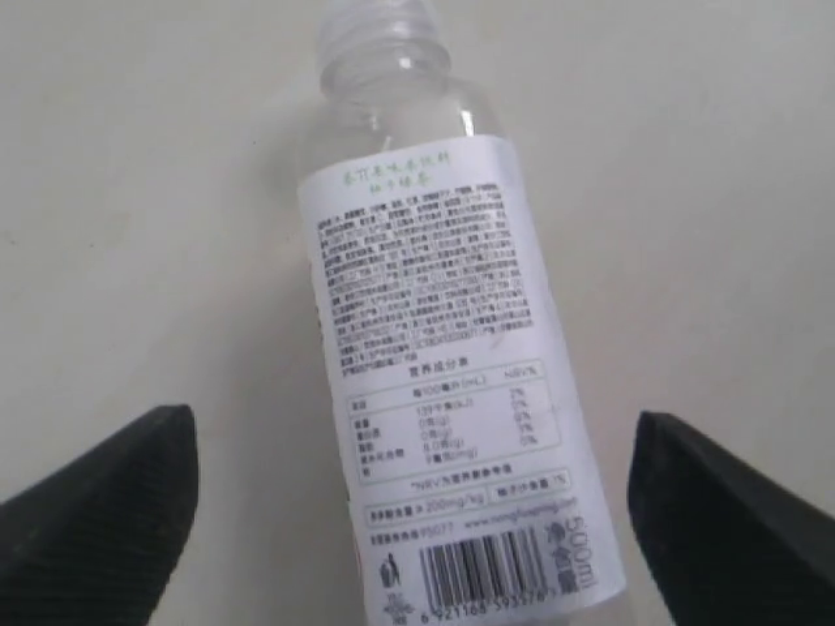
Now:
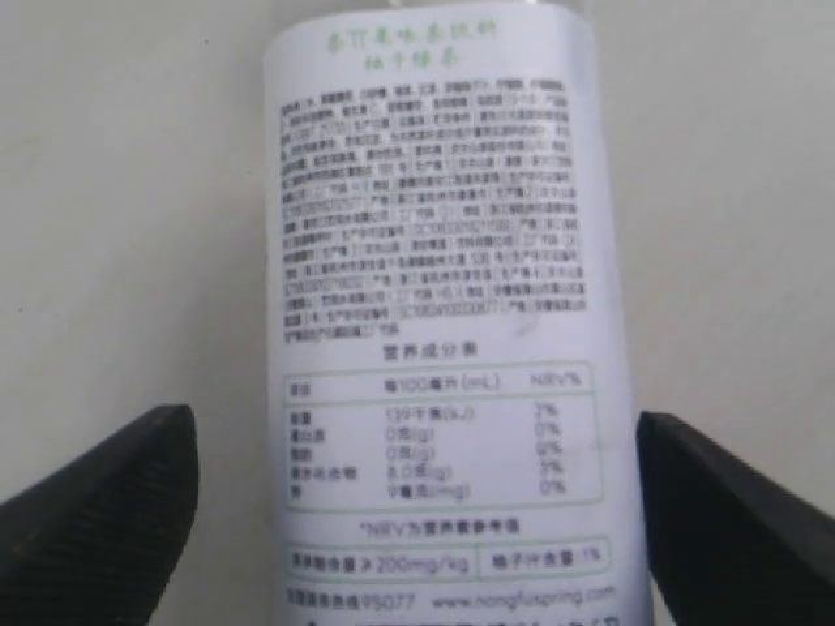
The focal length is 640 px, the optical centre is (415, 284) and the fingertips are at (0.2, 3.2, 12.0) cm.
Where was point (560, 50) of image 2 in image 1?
[492, 163]
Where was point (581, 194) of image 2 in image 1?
[519, 253]
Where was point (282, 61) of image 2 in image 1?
[315, 191]
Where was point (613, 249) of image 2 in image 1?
[548, 287]
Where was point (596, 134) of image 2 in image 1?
[524, 211]
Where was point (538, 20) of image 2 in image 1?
[475, 146]
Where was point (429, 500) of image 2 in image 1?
[452, 461]
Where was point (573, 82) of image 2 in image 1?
[503, 182]
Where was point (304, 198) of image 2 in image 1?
[343, 281]
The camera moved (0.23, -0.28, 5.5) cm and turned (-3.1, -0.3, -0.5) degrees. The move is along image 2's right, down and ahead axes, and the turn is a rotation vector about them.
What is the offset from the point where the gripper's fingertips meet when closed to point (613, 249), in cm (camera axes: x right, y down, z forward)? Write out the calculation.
Same point in image 1: (548, 287)
Lens distortion: small
Without the rotation = (548, 287) rotated by (3.1, 0.3, 0.5) degrees = (552, 254)
Parallax in x = 552 − 613 = -61 px
Pixels from centre = 552 − 415 = 137 px
Depth = (focal length × move right − pixels from centre × move ahead) / parallax = (640 × 0.23 − 137 × 5.5) / (-61) = (147.2 − 753.5) / (-61) = -606.3 / (-61) = 9.9 cm
Right of the camera = (x − centre x) × depth / focal length = (613 − 415) × 9.9 / 640 = 3.1 cm
Down from the camera = (y − centre y) × depth / focal length = (249 − 284) × 9.9 / 640 = -0.5 cm
From the fingertips = (right, down, depth) − fingertips = (3.1, -0.5, 9.9) − (0.2, 3.2, 12.0) = (2.9, -3.7, -2.1) cm
Would the fingertips close on that exact spot? no
